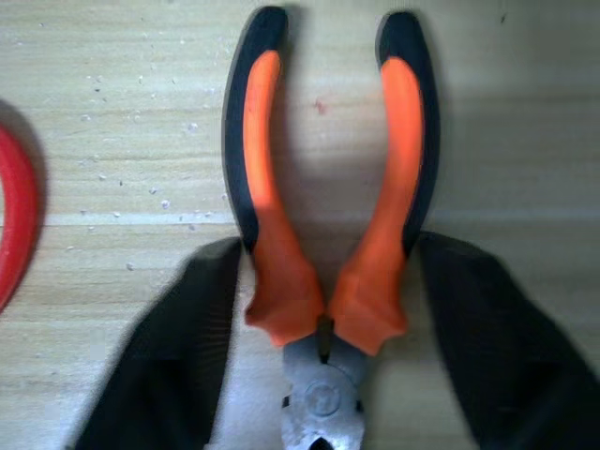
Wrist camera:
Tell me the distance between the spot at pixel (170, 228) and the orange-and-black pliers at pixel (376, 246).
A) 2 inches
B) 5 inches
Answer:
A)
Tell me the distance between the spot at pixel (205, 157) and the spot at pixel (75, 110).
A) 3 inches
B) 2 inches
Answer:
B)
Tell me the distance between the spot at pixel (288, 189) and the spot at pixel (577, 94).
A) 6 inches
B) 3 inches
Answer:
B)
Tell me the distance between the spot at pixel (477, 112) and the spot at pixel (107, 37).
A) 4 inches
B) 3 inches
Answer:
A)
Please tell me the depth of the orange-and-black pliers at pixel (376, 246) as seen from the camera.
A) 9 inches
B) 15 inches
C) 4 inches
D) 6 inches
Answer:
C)
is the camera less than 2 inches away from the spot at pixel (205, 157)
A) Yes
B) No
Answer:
B)
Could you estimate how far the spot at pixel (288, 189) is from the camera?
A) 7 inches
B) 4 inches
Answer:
B)
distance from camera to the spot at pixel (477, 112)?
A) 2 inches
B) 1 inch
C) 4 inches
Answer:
C)
